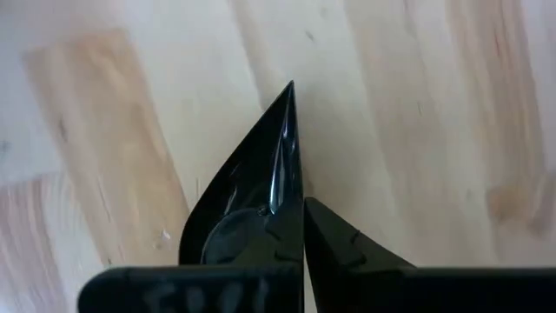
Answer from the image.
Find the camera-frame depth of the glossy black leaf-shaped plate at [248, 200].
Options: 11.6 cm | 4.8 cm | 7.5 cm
11.6 cm
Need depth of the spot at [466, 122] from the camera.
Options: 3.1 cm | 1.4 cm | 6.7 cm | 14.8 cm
14.8 cm
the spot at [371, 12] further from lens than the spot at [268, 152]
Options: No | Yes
Yes
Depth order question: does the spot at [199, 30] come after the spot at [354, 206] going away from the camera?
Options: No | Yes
No
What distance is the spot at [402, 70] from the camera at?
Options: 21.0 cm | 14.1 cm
14.1 cm
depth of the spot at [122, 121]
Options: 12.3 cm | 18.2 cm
12.3 cm
